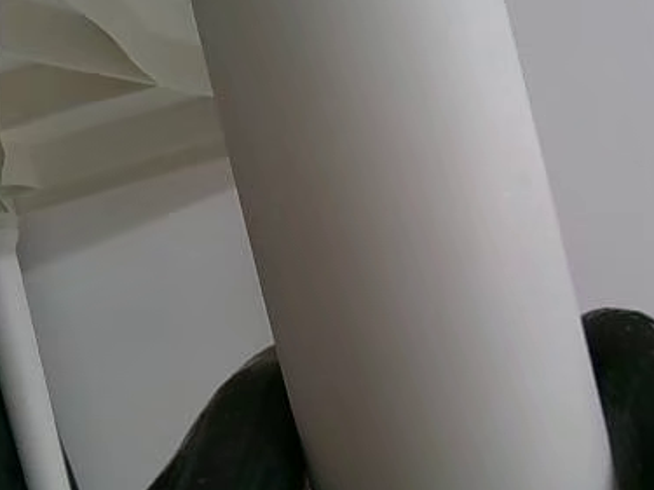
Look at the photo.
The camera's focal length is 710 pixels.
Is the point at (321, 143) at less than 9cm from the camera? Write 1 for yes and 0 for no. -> 1
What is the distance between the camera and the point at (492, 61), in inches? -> It's 2.7in away.
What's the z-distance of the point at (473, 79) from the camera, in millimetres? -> Depth: 67mm.
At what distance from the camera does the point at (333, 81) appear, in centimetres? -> Estimated at 6.6cm.
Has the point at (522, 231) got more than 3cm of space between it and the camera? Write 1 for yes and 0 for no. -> 1
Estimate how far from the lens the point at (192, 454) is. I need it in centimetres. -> Somewhere near 6.7cm.
